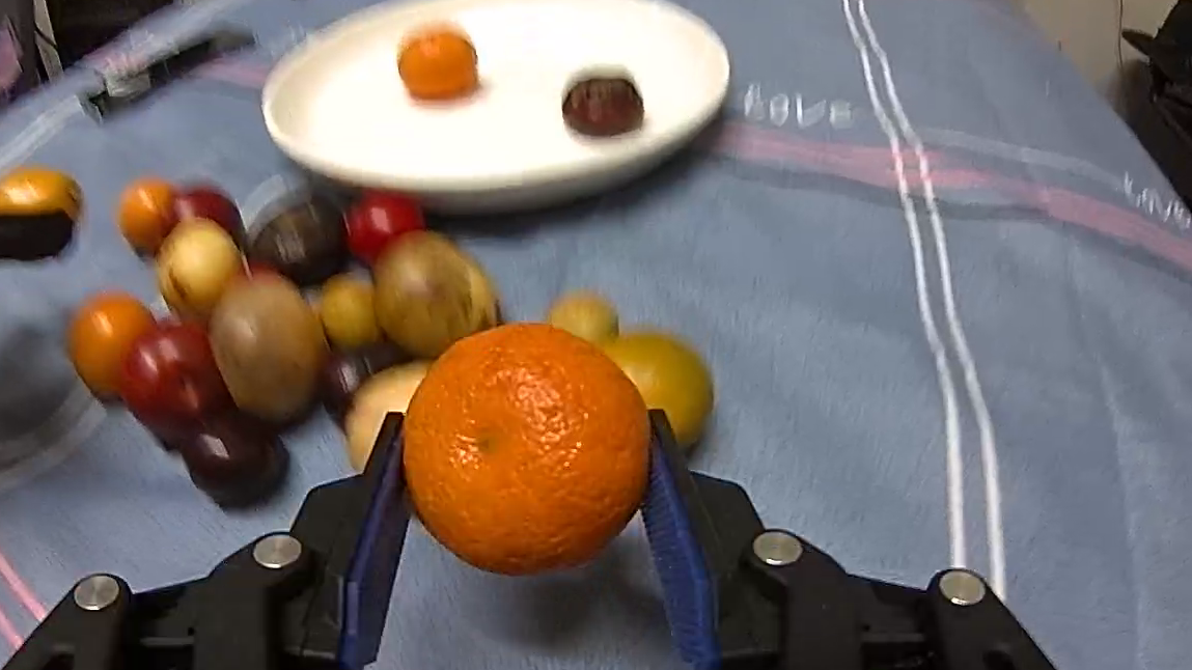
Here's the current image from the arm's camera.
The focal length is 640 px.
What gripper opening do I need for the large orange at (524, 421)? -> approx. 1.6 in
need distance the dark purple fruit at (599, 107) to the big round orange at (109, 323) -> approx. 9.4 in
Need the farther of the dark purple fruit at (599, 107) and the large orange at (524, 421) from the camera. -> the dark purple fruit
